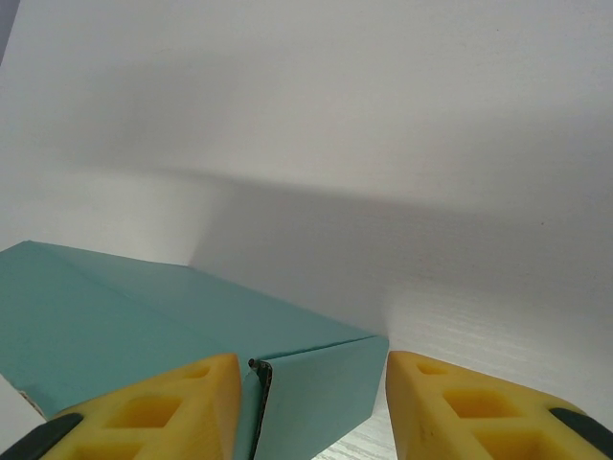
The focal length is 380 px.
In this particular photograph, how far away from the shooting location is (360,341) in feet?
0.52

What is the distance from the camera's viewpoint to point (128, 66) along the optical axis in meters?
0.35

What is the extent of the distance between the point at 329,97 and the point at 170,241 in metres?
0.15

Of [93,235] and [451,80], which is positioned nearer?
[451,80]

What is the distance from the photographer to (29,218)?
0.39 metres

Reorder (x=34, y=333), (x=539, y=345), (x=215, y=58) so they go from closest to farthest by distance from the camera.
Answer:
(x=34, y=333), (x=539, y=345), (x=215, y=58)

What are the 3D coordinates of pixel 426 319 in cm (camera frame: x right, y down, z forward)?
(5.6, 4.3, 17.8)

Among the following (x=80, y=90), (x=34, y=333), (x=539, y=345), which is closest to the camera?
(x=34, y=333)

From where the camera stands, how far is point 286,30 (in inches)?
10.33

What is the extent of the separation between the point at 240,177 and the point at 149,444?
21.0 centimetres

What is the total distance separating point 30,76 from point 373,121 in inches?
18.79

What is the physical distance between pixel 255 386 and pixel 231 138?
20.6 centimetres

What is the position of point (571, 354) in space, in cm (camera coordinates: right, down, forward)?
(10.5, 5.0, 14.9)

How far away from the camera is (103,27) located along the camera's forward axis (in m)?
0.40

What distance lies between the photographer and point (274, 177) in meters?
0.24

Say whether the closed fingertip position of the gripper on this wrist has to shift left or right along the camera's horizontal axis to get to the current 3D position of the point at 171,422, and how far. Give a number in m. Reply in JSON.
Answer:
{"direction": "left", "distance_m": 0.024}

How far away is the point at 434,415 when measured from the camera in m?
0.06

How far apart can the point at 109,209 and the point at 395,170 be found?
251 mm

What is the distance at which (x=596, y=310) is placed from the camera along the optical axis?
0.484 feet

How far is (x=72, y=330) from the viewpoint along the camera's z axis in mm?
123

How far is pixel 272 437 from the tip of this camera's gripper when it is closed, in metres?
0.03

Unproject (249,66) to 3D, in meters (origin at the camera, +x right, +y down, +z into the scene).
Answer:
(-0.043, -0.119, 0.273)

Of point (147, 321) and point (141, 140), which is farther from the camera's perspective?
point (141, 140)

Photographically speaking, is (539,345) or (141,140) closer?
(539,345)

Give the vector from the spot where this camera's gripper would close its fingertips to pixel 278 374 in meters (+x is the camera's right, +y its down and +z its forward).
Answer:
(-0.009, 0.003, 0.007)

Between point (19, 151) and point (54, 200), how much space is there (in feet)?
0.39

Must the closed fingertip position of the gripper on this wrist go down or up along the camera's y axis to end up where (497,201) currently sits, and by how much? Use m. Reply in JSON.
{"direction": "up", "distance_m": 0.049}
